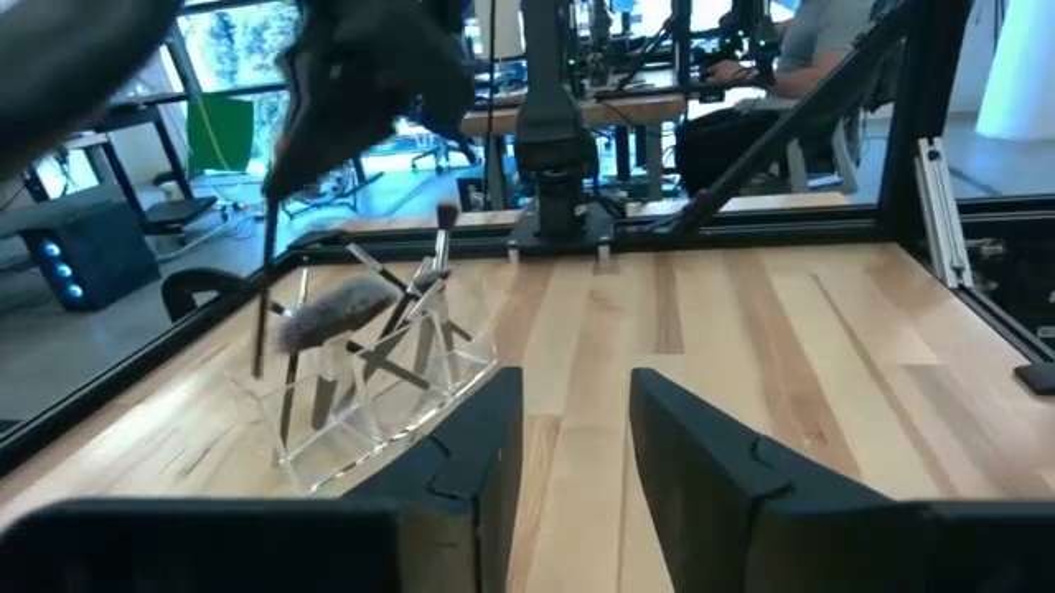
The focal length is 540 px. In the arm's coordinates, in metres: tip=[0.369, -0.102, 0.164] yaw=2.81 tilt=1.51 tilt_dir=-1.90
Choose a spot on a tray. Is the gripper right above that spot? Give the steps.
Tray: pixel (383, 396)
Going straight down, the gripper lands: below the picture
Error right in the picture ≈ -0.143 m
Error up in the picture ≈ 0.245 m
Picture right, in the arm's axes = (cos(yaw), sin(yaw)) = (cos(2.81), sin(2.81)) = (-0.946, 0.326)
Picture up, in the arm's axes = (-sin(yaw), cos(yaw)) = (-0.326, -0.946)
Move = error right × picture right + error up × picture up = -0.143 × (-0.946, 0.326) + 0.245 × (-0.326, -0.946) = (0.055, -0.278) m
Goal = tip + move = (0.369, -0.102) + (0.055, -0.278) = (0.424, -0.380) m
Distance to move = √(0.055² + (-0.278)²) = 0.283 m
Lined up (within 0.02 m)? 0.283 ≥ 0.02, so no
